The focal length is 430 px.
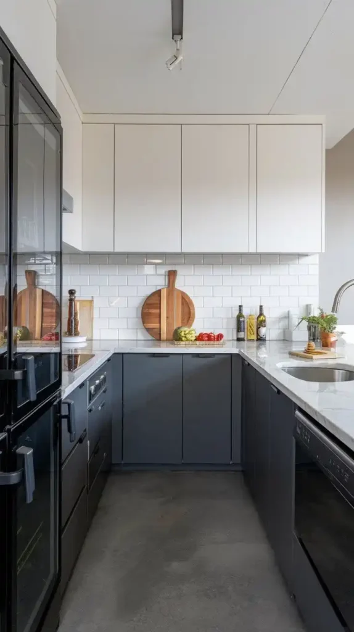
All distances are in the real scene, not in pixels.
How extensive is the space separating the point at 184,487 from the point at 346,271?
7.84 feet

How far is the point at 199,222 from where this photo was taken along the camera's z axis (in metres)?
3.19

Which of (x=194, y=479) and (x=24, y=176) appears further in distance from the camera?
(x=194, y=479)

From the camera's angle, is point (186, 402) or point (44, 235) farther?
point (186, 402)

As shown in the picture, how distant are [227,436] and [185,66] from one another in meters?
2.34

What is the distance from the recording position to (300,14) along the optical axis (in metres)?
2.06

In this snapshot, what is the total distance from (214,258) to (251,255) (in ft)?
0.99

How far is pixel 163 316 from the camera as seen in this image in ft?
11.4

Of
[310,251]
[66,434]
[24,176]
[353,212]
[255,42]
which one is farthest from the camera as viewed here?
[353,212]

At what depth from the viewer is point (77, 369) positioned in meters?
1.99

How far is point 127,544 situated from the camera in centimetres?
211

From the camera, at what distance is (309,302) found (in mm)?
3557

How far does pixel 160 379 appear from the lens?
2949mm

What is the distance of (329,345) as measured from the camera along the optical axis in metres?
2.88

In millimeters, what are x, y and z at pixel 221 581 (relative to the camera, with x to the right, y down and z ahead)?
(187, 1128, 1833)

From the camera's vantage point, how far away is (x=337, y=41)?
89.7 inches

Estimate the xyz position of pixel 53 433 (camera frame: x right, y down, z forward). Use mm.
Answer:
(-419, 398, 1462)

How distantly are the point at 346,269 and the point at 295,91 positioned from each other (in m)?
1.68

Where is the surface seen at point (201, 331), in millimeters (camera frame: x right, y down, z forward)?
(204, 128, 3525)

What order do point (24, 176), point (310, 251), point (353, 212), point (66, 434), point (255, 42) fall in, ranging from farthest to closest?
point (353, 212) → point (310, 251) → point (255, 42) → point (66, 434) → point (24, 176)

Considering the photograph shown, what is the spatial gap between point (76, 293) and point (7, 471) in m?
2.51

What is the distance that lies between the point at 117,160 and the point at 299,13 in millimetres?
1554

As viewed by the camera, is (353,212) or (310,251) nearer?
(310,251)
